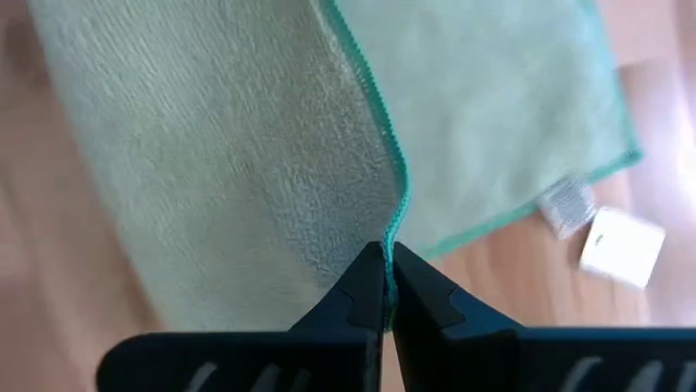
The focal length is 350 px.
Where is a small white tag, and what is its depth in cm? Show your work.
Location: (624, 239)
Edge pixels: (612, 276), (633, 217)
Size in pixels = sqrt((633 - 612)**2 + (276 - 217)**2) = 63 px
Physical size ~ 3.6 cm
Depth = focal length * physical size / size in pixels = 350 * 3.6 / 63 = 20.0 cm
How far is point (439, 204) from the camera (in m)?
0.189
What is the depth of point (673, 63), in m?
0.197
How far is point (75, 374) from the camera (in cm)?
17.5
